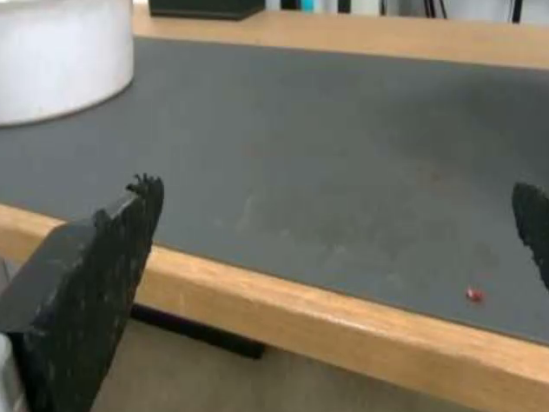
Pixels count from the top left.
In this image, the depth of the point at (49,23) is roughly 395 millimetres.
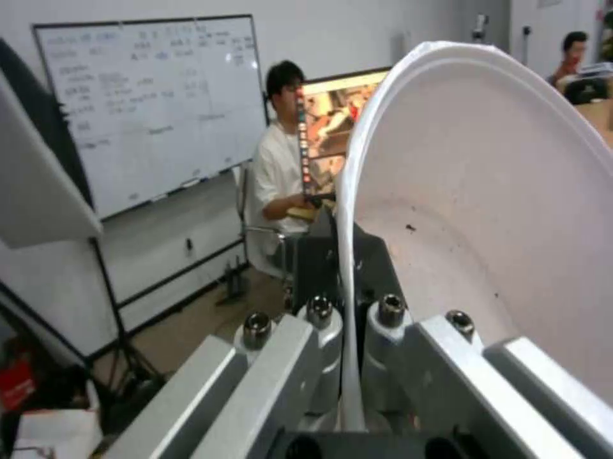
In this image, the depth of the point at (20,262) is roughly 2154 millimetres.
